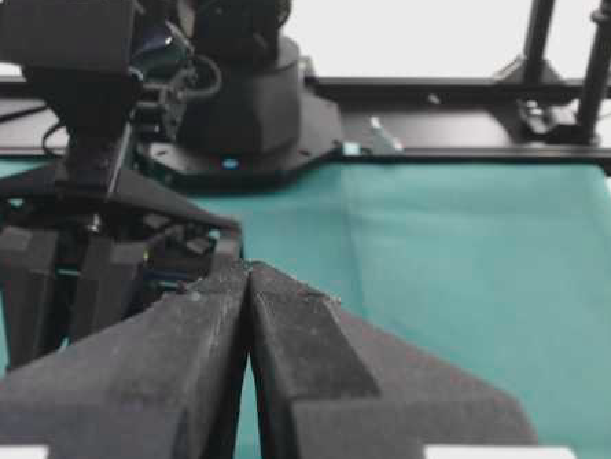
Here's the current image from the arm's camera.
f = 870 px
(1) In this image, is the surface at (x=154, y=153) over 40 centimetres away from the camera? (Y/N)
Solution: Y.
(2) Is the camera closer to the surface at (x=588, y=393) than to the surface at (x=413, y=215)? (Y/N)
Solution: Y.
(3) Depth to the surface at (x=442, y=396), please.
Solution: Approximately 6.4 centimetres.
(4) Estimate depth: the surface at (x=582, y=384).
Solution: Approximately 51.8 centimetres.
(5) Give me the depth of the surface at (x=533, y=182).
Solution: Approximately 69.2 centimetres.
(6) What depth does the camera see the surface at (x=397, y=326) at?
Solution: Approximately 54.0 centimetres.
